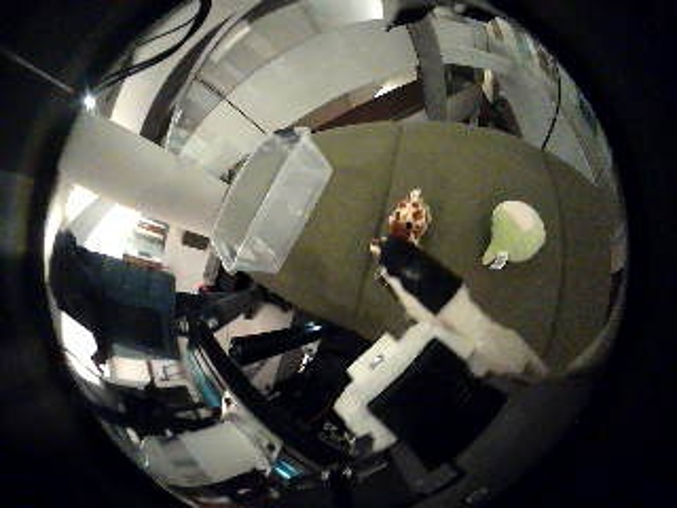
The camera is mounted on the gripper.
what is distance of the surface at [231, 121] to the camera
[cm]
roughly 210.2 cm

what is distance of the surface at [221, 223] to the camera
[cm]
roughly 56.1 cm

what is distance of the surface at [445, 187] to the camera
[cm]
roughly 36.1 cm

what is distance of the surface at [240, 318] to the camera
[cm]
roughly 142.2 cm

